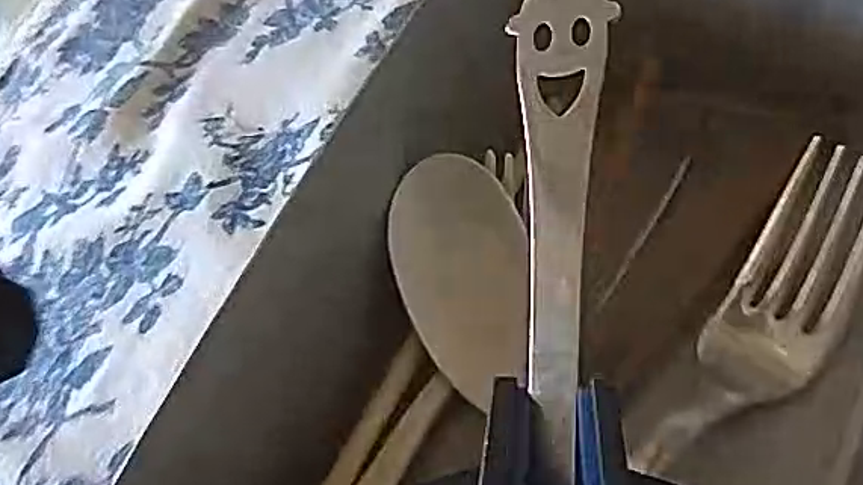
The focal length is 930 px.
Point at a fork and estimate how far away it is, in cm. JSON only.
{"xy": [779, 325], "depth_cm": 19.0}
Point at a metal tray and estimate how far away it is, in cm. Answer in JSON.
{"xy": [795, 40], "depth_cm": 20.5}
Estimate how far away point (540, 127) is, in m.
0.16
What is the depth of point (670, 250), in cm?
21.3
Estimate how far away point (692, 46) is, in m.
0.22
